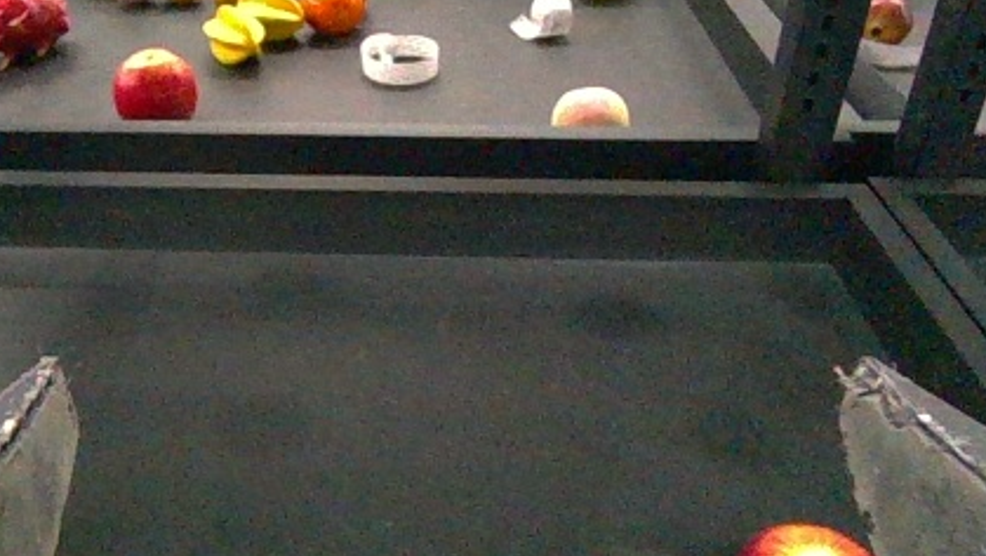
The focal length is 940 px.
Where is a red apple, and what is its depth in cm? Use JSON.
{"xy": [154, 78], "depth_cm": 104.6}
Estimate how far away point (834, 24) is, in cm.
76.4
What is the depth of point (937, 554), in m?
0.084
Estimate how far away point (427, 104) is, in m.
1.115
